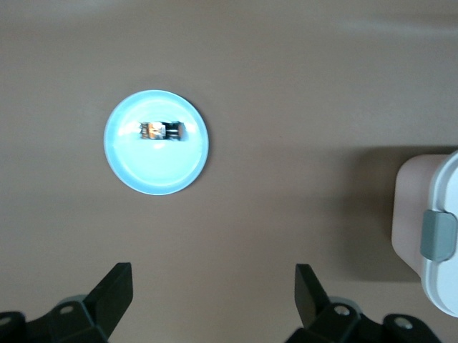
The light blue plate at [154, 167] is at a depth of 508 millimetres.
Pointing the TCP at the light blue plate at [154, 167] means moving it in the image up.
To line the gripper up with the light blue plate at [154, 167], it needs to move 130 millimetres left.
